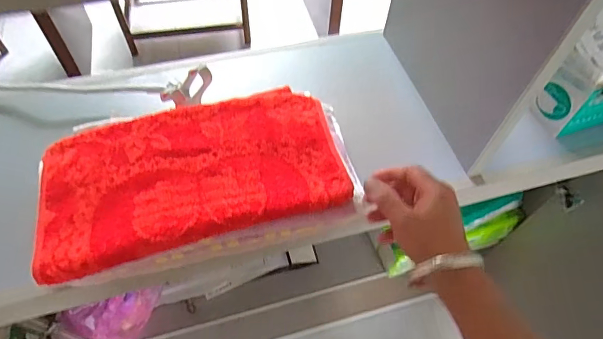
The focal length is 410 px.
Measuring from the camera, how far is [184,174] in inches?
17.71

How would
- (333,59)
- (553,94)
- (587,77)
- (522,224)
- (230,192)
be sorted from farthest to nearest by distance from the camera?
1. (522,224)
2. (333,59)
3. (553,94)
4. (587,77)
5. (230,192)

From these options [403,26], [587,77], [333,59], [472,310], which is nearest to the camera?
[472,310]

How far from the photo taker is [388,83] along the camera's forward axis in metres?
0.705

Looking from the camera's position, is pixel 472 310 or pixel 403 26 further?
pixel 403 26

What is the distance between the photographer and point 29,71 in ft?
6.676

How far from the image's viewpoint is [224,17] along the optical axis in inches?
81.26

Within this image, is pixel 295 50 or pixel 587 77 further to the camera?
pixel 295 50

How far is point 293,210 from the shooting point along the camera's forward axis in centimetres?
43.8

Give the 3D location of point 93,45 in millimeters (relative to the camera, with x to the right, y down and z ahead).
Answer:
(-1047, -627, 2064)

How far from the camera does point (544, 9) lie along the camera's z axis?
0.392 metres

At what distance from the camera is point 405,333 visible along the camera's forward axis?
128.6 centimetres

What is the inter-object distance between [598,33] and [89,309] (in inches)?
32.65

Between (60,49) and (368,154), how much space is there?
1.511 metres

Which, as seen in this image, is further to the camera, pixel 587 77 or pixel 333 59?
pixel 333 59

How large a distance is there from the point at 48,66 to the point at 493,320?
7.714 feet

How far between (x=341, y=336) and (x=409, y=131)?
34.07 inches

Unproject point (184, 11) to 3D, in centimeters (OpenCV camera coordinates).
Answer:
(-58.9, -79.3, 205.3)

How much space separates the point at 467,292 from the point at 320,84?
489 mm

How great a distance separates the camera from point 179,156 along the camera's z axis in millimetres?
462

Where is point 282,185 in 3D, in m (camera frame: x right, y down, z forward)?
(-0.021, 0.018, 0.451)

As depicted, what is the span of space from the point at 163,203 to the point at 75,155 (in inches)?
5.26

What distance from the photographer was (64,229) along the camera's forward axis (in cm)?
42.1
